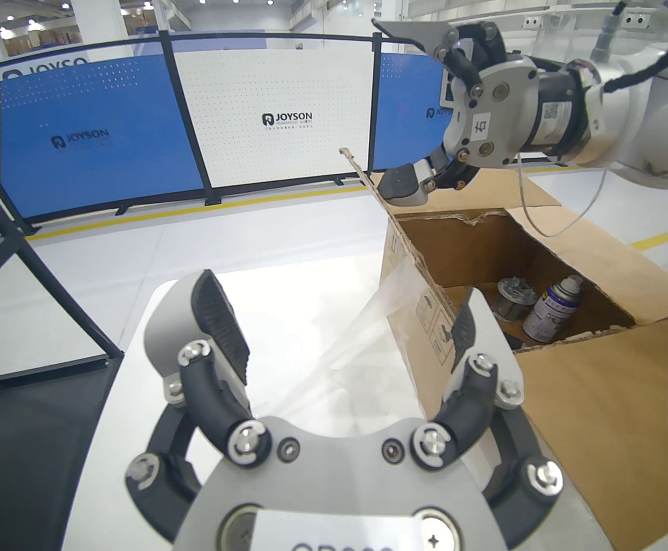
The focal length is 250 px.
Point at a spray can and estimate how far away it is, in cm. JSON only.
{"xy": [553, 309], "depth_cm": 33.0}
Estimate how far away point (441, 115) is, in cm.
234.6
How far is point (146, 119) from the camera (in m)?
1.645
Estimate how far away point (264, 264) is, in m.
1.516
